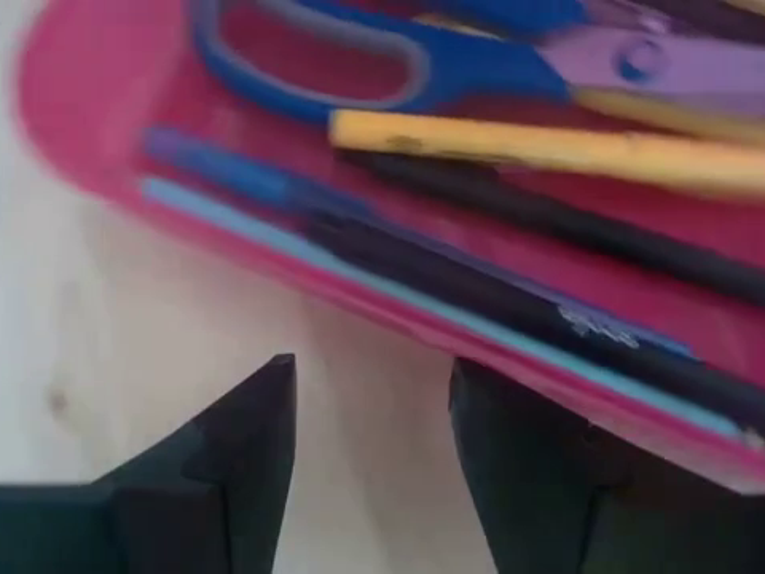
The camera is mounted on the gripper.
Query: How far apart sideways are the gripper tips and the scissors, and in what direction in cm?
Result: For the scissors: 7.7 cm right.
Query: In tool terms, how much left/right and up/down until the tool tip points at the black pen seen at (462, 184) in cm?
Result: Approximately 2.0 cm right and 3.6 cm up.
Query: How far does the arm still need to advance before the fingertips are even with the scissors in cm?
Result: 3.3 cm ahead.
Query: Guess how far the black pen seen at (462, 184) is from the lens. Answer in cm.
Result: Roughly 12.3 cm.
